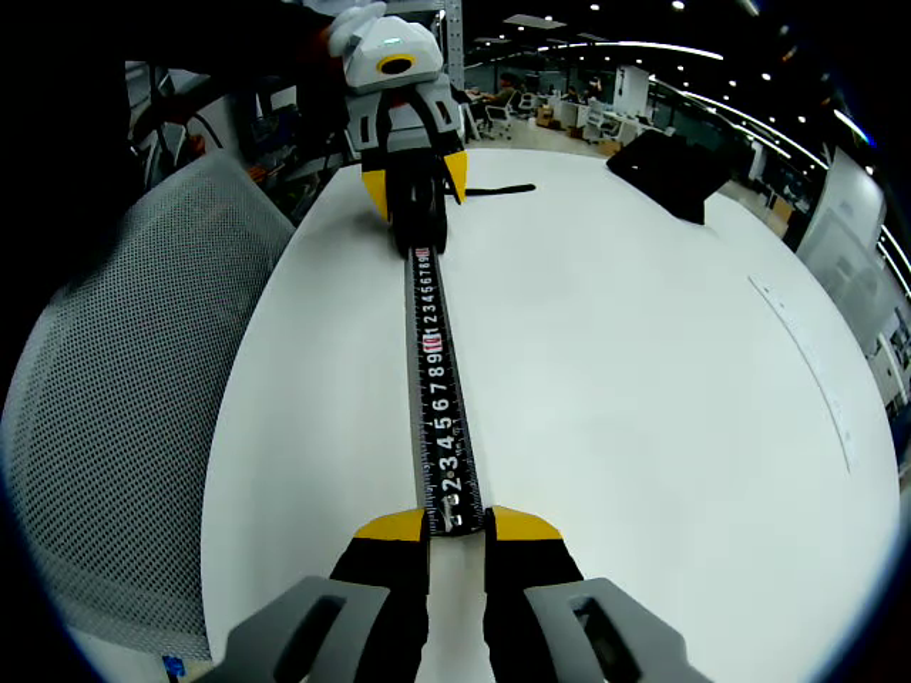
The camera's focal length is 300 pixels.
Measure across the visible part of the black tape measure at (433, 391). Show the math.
Real span: about 2.4 cm
Opposite edges: (414, 395), (461, 387)
Apparent span = sqrt((461 - 414)^2 + (395 - 387)^2) = 48 px
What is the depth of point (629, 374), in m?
0.171
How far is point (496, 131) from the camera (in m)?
3.180
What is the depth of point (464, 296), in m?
0.217
